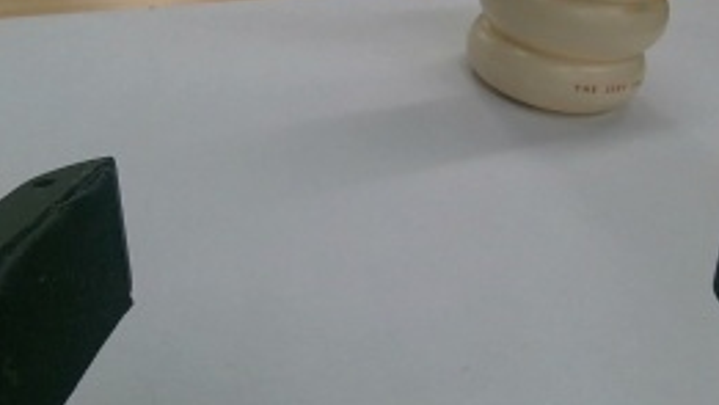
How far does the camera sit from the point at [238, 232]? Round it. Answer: ~23 cm
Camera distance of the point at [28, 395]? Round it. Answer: ~7 cm
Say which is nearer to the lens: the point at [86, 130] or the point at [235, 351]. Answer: the point at [235, 351]
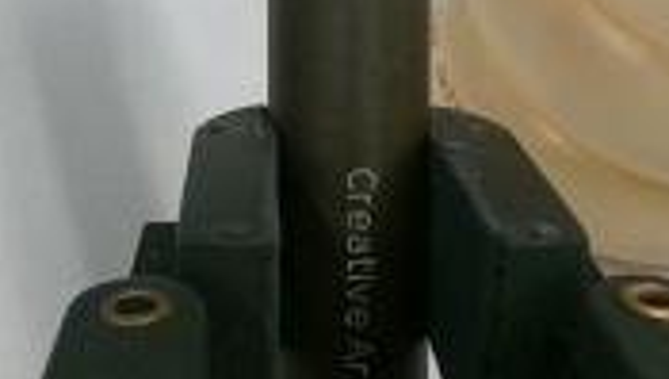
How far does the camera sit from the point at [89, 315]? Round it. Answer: ~7 cm
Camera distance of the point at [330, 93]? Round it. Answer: ~8 cm
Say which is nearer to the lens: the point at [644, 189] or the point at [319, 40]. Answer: the point at [319, 40]
